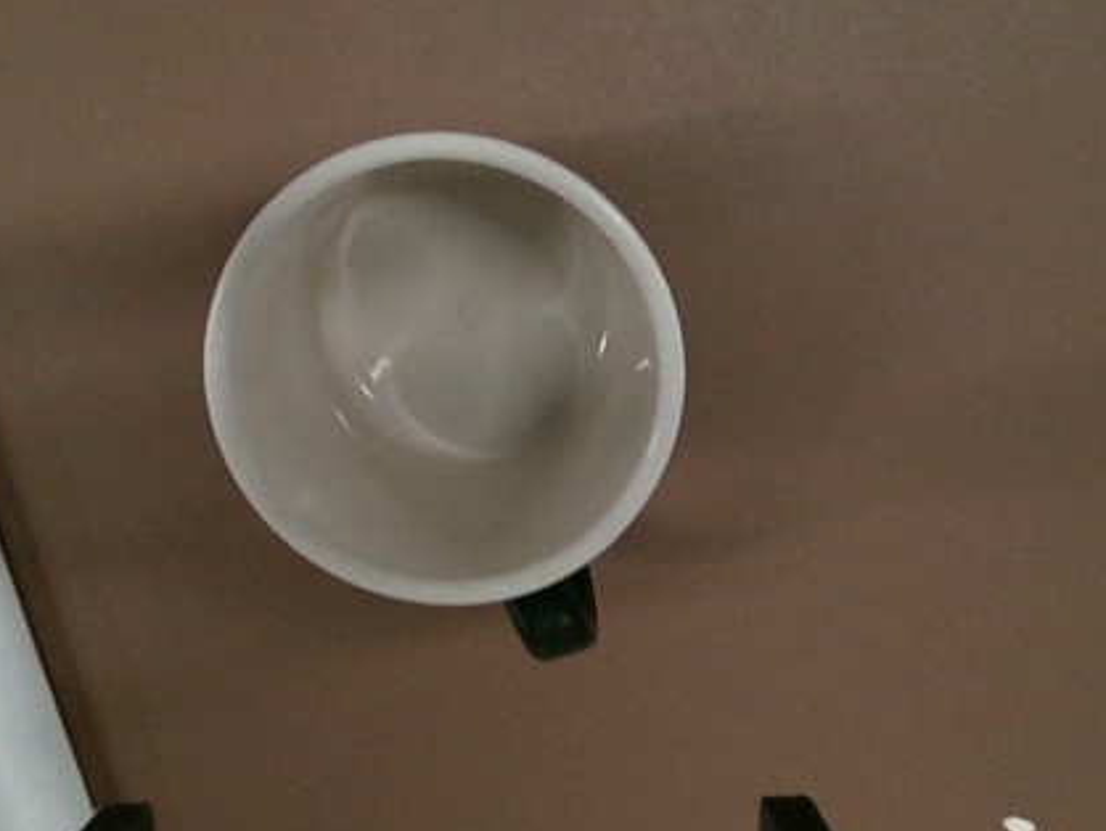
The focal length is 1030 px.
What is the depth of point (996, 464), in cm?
29.1
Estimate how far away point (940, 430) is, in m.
0.289
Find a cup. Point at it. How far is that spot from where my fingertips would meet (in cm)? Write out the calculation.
Where the fingertips would meet: at (460, 813), depth: about 16.4 cm
Cup: at (448, 355), depth: about 28.6 cm
Forward = object depth - fingertip depth = 28.6 - 16.4 = 12.2 cm
Right of the fingertips: about -1.1 cm
Down from the fingertips: about -8.3 cm
Straight-line distance = sqrt(forward^2 + right^2 + down^2) = sqrt(12.2^2 + (-1.1)^2 + (-8.3)^2) = 14.8 cm
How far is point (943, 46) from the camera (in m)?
0.259
